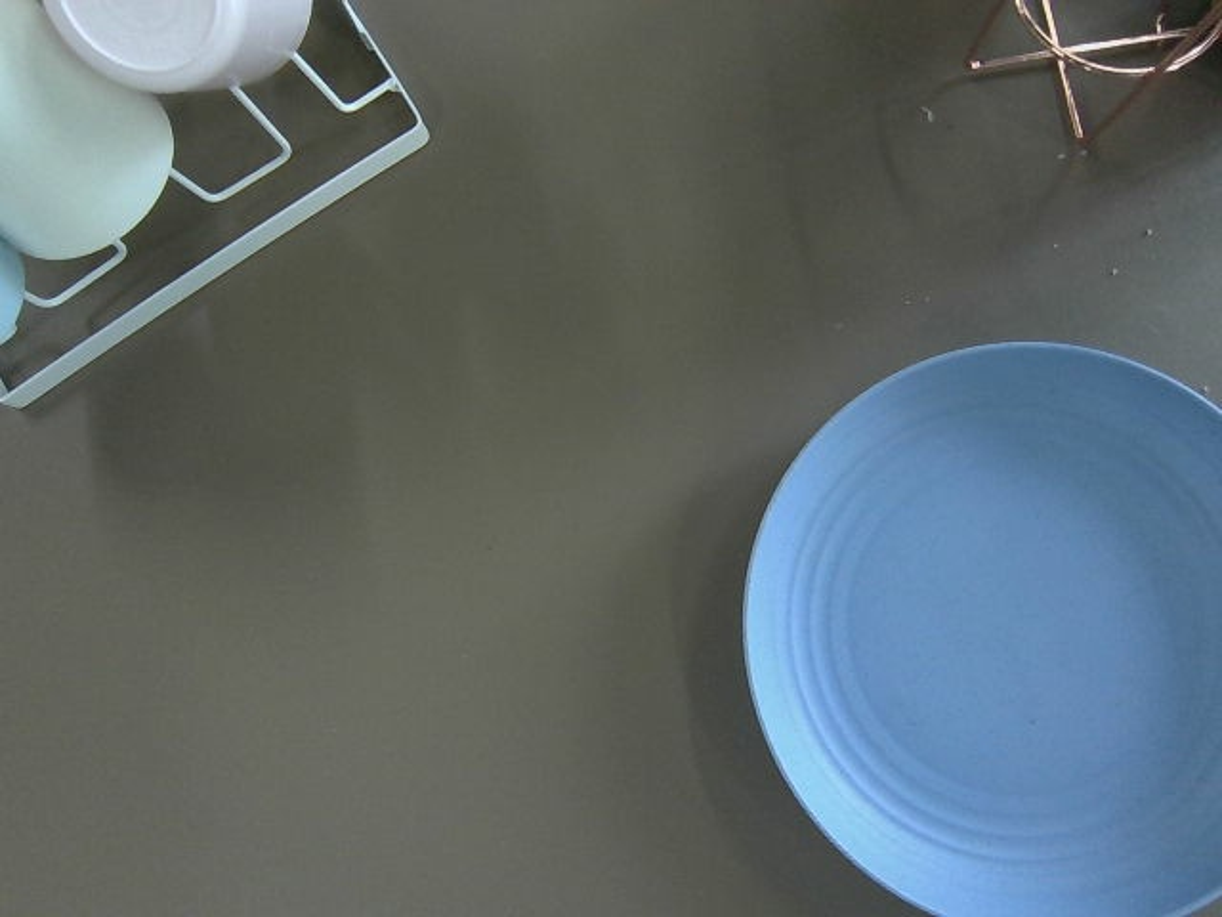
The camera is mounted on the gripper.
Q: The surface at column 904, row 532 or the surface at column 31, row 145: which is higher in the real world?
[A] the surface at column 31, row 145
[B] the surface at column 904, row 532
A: [A]
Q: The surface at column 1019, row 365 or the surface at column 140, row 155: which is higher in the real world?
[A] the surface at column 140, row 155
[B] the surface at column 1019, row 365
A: [A]
